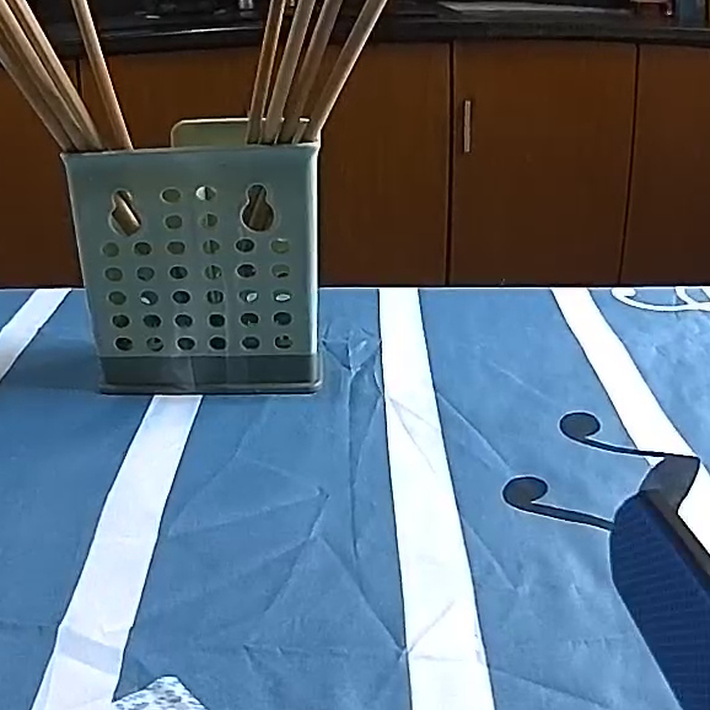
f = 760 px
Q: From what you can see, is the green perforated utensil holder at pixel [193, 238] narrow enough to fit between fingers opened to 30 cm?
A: Yes.
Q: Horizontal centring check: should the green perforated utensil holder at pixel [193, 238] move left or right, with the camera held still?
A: Right.
